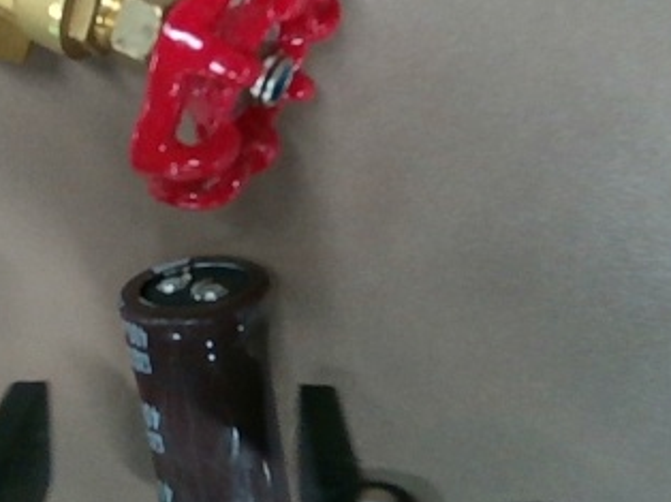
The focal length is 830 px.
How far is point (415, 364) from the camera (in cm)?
17.4
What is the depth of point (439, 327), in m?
0.17
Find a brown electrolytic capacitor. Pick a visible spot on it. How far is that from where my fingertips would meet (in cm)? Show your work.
Where the fingertips would meet: at (170, 456), depth ≈ 16.4 cm
Brown electrolytic capacitor: at (195, 315), depth ≈ 14.8 cm
Forward = object depth − fingertip depth = 14.8 − 16.4 = -1.6 cm
Right of the fingertips ≈ 0.5 cm
Down from the fingertips ≈ -3.2 cm
Straight-line distance = √(forward² + right² + down²) = √((-1.6)² + 0.5² + (-3.2)²) = 3.6 cm
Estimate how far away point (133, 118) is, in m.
0.17
